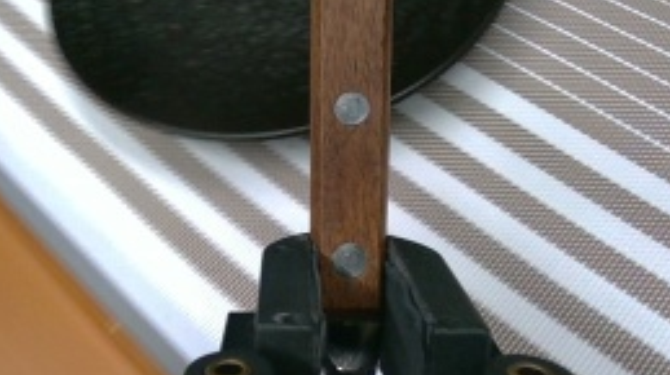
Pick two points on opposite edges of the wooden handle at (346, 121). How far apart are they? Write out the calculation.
True size ≈ 1.2 cm
Opposite edges: (311, 121), (389, 121)
Size in the image = 389 − 311 = 78 px
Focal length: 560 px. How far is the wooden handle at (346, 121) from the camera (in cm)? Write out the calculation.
Distance = focal length × true size / size in the image = 560 × 1.2 / 78 = 8.6 cm
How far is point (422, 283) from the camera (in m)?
0.08
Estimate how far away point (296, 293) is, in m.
0.08
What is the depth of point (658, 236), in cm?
19.4
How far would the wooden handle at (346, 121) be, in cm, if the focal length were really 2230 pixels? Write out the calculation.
Distance = focal length × true size / size in the image = 2230 × 1.2 / 78 = 34.3 cm
